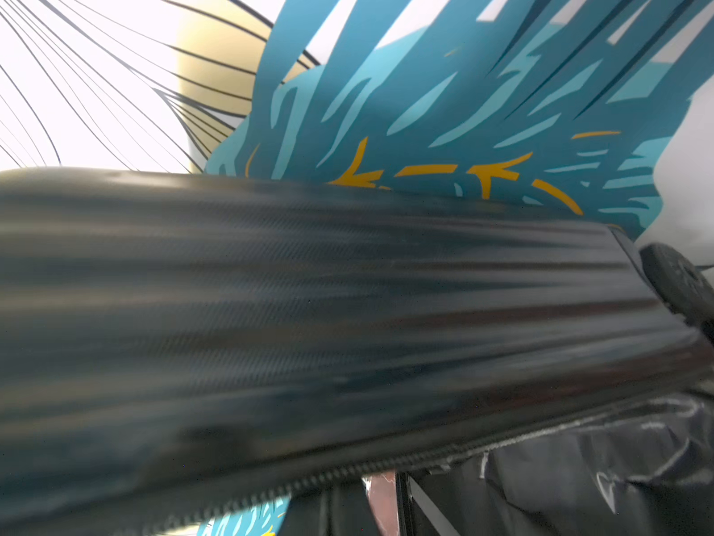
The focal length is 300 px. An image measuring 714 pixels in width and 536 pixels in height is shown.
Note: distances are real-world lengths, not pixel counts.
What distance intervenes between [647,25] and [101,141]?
0.300 metres

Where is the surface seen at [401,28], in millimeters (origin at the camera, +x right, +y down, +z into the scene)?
(20, -101, 138)

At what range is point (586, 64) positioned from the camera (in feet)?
0.511

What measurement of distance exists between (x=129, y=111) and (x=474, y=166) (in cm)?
22.1

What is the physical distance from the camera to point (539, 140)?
0.637 feet

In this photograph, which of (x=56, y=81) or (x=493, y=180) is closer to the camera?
(x=56, y=81)

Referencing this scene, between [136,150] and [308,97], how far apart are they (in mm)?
128

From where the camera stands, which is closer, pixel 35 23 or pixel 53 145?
pixel 35 23

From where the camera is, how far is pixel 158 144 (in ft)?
0.616

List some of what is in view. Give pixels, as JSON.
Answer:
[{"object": "small black wheel", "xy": [679, 283]}, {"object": "black zip track", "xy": [392, 464]}]

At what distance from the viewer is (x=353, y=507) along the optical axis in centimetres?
6.3

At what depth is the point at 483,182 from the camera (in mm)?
225

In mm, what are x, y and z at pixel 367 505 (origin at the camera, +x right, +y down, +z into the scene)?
(2, 47, 65)

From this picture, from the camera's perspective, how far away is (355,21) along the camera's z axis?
13.4 cm

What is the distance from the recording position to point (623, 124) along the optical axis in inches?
7.30

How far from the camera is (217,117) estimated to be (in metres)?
0.171

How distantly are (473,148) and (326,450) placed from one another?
0.605ft

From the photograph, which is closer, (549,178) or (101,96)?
(101,96)
